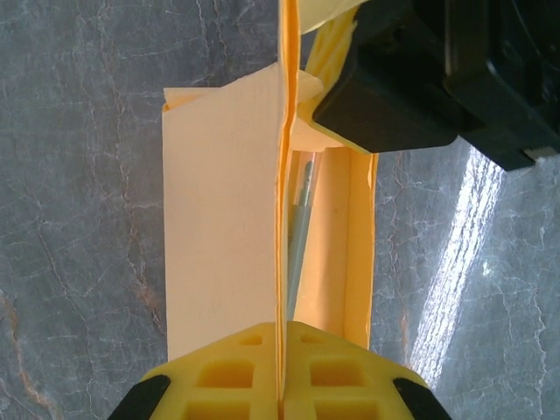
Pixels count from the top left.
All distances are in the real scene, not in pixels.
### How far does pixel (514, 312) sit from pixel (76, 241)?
Approx. 287 mm.

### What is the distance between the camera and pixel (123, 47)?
Approx. 210 mm.

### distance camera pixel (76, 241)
Approx. 227 mm.

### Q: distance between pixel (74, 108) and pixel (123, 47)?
Approx. 50 mm.

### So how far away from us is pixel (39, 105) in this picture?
Approx. 217 mm.

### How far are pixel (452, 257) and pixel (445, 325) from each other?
Approx. 45 mm.

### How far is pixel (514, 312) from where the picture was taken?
Approx. 216 mm.

